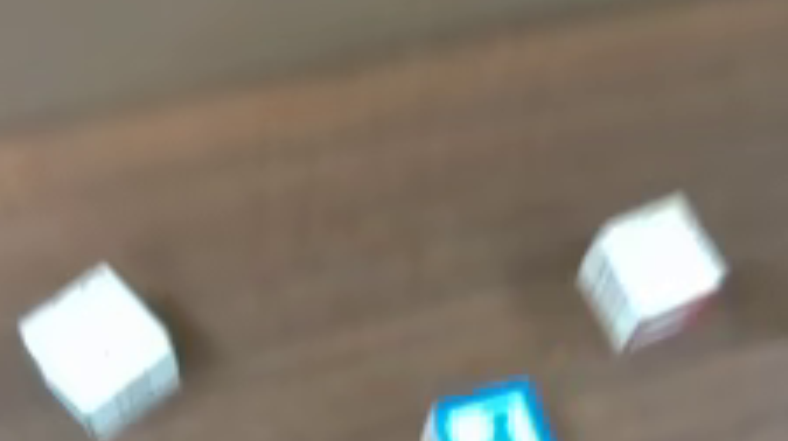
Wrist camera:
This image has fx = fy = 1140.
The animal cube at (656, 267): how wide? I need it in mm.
It measures about 43 millimetres.
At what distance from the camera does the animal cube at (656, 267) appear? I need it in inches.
About 13.8 inches.
